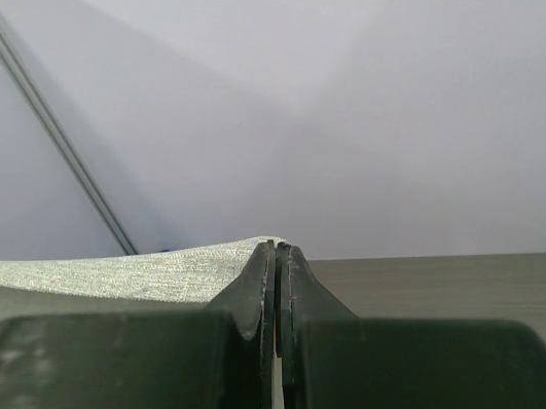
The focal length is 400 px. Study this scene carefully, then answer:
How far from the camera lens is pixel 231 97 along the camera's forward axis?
83.5 centimetres

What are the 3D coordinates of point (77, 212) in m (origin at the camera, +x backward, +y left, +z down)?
(-1.084, 0.518, 0.020)

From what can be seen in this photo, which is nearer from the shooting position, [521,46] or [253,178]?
[521,46]

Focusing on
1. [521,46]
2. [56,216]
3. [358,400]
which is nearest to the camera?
[358,400]

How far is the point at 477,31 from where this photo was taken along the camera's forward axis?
62.5 centimetres

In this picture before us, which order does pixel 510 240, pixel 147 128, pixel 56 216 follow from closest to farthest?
pixel 510 240
pixel 147 128
pixel 56 216

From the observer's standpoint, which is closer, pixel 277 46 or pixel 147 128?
pixel 277 46

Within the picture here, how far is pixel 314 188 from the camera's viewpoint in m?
0.903

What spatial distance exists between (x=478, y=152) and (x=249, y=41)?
48.0cm

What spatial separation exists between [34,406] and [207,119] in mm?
887

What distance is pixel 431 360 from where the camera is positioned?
3.1 cm

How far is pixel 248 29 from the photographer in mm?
742

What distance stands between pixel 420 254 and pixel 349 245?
0.165 metres

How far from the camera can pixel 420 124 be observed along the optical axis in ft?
2.446

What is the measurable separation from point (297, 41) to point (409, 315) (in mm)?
570

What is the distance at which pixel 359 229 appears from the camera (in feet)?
3.061

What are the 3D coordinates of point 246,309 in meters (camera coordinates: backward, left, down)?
(-0.082, 0.005, 0.021)

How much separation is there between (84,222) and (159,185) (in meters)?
0.245

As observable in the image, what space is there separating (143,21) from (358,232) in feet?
2.103

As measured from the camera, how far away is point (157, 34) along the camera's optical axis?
0.805 m

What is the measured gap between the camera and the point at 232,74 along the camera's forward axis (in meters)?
0.804

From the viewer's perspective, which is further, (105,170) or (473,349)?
(105,170)

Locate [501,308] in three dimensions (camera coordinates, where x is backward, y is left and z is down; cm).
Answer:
(-74.2, -43.3, 19.8)
